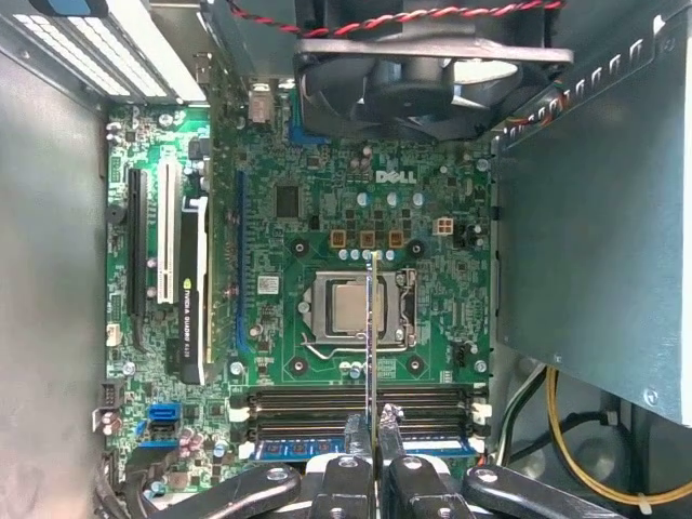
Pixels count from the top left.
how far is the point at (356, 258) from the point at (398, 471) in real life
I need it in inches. Just about 6.9 inches.
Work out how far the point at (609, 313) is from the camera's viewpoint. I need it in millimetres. It's roughly 179 millimetres from the lens.
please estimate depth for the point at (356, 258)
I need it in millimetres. Close to 270 millimetres.
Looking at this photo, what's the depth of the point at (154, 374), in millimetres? Roughly 267 millimetres.
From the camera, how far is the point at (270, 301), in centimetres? That's 27.3 centimetres.
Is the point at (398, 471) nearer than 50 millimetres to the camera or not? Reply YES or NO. NO
